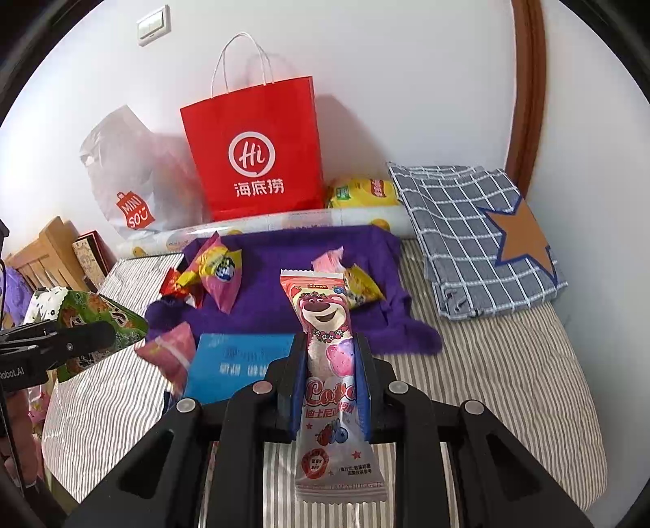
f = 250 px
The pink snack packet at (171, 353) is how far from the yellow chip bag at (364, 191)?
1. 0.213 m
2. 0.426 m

2. 0.426 m

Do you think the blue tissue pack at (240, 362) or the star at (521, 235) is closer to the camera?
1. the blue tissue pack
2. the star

1. the blue tissue pack

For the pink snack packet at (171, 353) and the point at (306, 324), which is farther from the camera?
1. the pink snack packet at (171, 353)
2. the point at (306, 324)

1. the pink snack packet at (171, 353)

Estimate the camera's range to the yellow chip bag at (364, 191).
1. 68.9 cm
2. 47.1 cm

2. 47.1 cm

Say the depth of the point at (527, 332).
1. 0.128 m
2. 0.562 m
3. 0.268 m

3. 0.268 m

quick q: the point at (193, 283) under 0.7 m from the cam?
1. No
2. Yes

2. Yes

